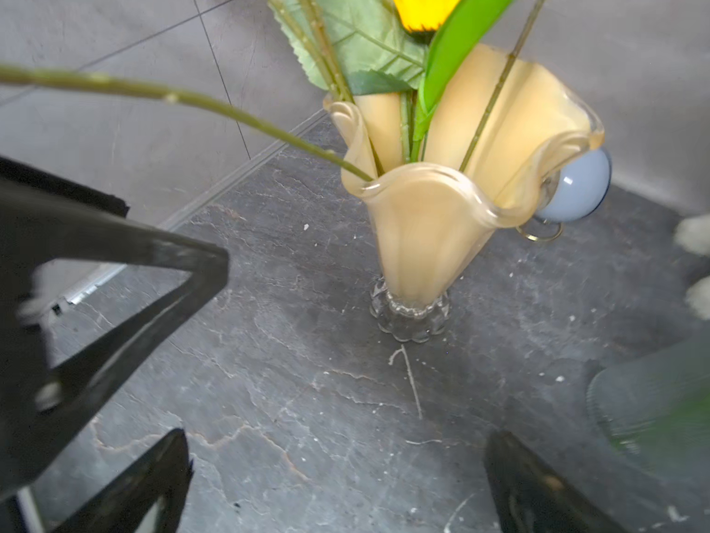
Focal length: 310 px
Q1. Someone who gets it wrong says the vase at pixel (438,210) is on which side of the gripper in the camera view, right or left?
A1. left

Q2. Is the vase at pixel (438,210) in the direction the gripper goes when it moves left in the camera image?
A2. no

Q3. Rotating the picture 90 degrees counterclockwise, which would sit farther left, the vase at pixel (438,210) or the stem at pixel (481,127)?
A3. the stem

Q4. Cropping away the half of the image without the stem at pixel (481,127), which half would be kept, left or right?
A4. right

